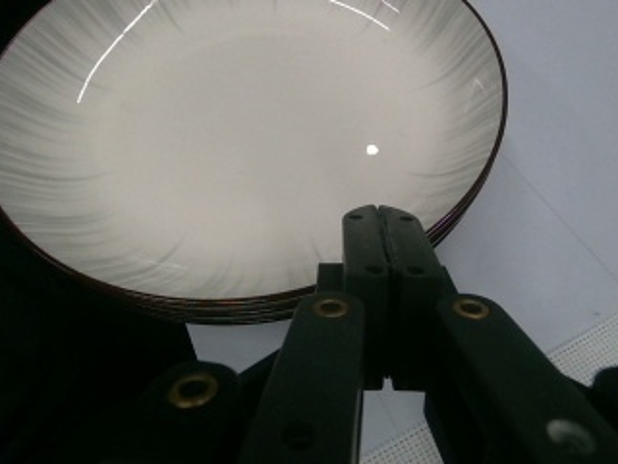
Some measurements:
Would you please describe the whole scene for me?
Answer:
A stack of round, pale dishes with dark rims and grey streaks around the edges fills much of the view. A black gripper with brass-coloured fittings reaches in from the bottom. The surface around them is mostly pale, with a dark area on the left and a white mesh-like texture at the lower right.
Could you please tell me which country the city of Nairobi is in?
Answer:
Kenya
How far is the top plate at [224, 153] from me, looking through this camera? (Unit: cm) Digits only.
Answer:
18.9
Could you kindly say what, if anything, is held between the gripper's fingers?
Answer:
Nothing is held between them.
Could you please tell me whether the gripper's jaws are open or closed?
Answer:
The gripper's jaws are closed, with the two fingertips together.
